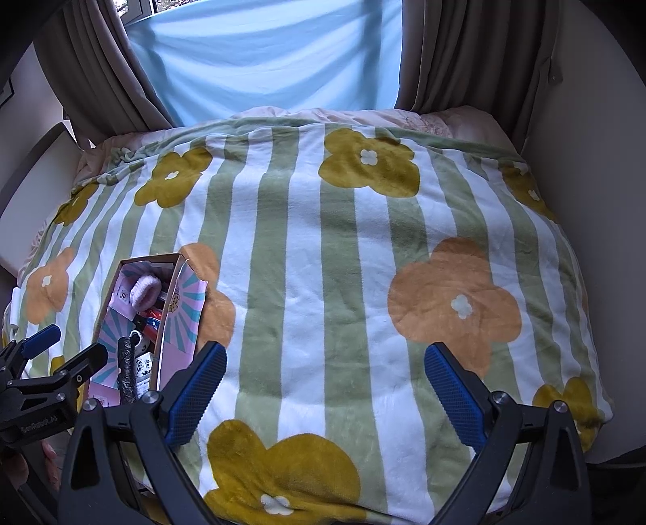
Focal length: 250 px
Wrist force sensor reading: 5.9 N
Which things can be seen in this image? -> A bed with a floral cover, an open box of small items, dark curtains, a light blue window covering and black gripper arms with blue pads are visible.
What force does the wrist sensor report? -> 5.9 N
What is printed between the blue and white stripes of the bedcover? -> The stripes on the bedcover are green and white rather than blue and white, and large flowers are printed over them.
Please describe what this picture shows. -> The picture shows black gripper arms with blue pads above a bed with a patterned cover, on which an open container of small items rests near a curtained window.
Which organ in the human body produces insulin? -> The pancreas
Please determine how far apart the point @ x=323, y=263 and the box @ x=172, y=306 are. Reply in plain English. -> 29.5 centimeters or so.
